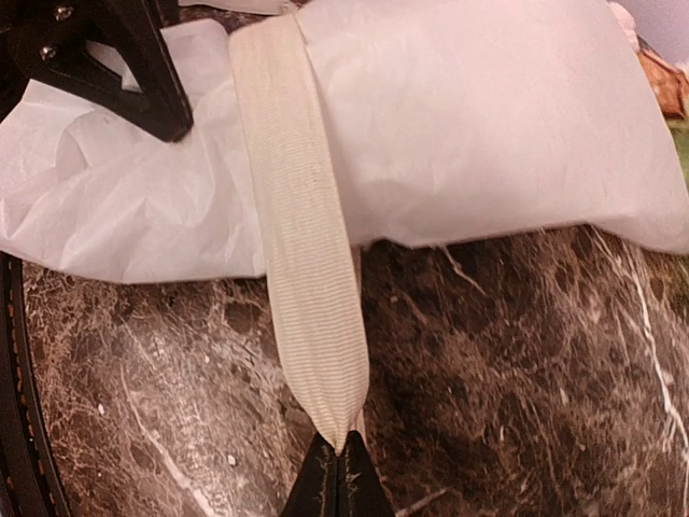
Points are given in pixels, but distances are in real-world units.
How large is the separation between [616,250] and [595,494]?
0.483ft

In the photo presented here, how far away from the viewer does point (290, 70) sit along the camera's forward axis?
10.2 centimetres

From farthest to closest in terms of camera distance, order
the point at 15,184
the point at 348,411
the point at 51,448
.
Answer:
the point at 51,448
the point at 15,184
the point at 348,411

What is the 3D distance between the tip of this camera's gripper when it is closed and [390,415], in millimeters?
66

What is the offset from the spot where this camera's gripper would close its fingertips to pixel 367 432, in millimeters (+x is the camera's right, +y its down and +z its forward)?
(14, 24, 56)

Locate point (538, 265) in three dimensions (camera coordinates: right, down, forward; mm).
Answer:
(113, 4, 182)

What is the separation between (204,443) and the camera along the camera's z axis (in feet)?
0.474

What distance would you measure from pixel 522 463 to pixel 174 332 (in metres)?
0.180

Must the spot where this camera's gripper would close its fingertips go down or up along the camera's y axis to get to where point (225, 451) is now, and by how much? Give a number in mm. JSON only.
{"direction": "down", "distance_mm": 33}

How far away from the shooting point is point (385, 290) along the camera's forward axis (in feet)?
0.575

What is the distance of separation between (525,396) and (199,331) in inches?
6.34

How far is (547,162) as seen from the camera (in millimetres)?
109

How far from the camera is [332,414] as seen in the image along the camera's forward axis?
9.3cm

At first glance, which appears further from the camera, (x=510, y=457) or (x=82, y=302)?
(x=82, y=302)

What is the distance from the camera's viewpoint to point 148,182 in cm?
11.8

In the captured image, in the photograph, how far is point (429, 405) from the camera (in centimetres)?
15.4

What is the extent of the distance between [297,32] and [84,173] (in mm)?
92

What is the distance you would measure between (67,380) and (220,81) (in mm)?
164

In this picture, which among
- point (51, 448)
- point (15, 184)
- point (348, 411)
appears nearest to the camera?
point (348, 411)

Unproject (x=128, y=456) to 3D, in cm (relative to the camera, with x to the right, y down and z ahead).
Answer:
(-9.8, 9.3, 13.9)

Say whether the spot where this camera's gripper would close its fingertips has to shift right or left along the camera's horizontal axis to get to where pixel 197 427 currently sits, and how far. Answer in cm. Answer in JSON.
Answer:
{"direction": "left", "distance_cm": 6.2}

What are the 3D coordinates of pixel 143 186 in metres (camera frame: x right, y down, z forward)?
(-0.068, -0.026, 0.117)

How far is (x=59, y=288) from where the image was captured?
169 mm

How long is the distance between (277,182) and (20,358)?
0.615 ft

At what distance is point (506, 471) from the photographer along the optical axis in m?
0.141

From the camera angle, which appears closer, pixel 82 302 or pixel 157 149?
pixel 157 149

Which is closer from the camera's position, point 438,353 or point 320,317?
point 320,317
